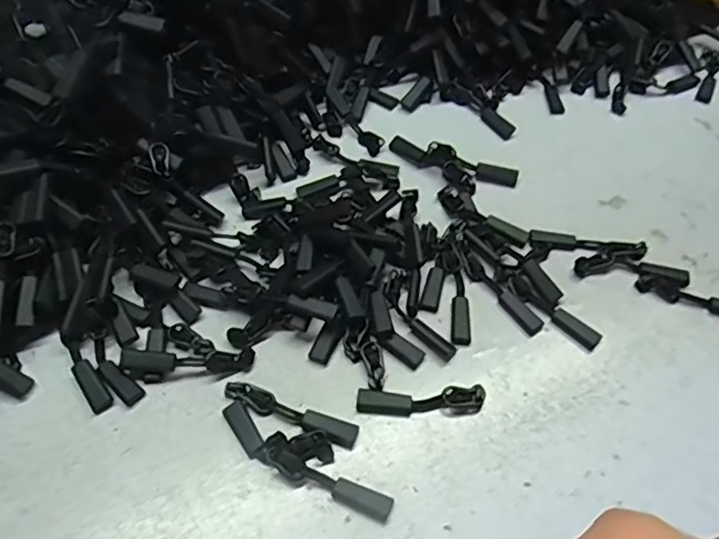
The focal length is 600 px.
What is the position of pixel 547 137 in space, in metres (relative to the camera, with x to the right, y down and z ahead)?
(0.114, -0.081, 0.367)

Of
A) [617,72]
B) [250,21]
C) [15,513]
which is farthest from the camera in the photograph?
[617,72]

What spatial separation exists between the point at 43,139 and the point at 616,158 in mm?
309

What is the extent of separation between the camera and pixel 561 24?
37.9 cm

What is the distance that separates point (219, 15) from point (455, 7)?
0.476 ft

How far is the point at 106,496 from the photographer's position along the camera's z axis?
0.239 metres

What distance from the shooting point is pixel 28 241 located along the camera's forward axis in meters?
0.273

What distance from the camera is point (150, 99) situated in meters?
0.309

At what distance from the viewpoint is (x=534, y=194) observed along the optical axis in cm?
34.0

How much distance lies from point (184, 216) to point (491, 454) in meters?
0.186

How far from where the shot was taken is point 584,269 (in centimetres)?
30.3

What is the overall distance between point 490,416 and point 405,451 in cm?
4.1

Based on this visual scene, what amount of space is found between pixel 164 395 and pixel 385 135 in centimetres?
19.3

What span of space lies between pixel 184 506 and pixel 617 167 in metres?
0.293

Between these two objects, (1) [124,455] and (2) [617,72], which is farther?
(2) [617,72]

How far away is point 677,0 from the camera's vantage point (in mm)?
441

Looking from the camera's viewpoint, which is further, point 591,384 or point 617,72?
point 617,72

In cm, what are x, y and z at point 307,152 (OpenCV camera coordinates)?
(-3.0, -6.9, 35.4)

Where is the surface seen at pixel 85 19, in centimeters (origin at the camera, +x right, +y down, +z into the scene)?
(-12.7, -11.6, 27.9)

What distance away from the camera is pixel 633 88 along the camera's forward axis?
38.9 cm

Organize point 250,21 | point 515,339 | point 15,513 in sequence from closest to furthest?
point 15,513 → point 515,339 → point 250,21

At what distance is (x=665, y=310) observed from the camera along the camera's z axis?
0.295m

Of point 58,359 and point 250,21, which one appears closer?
point 58,359
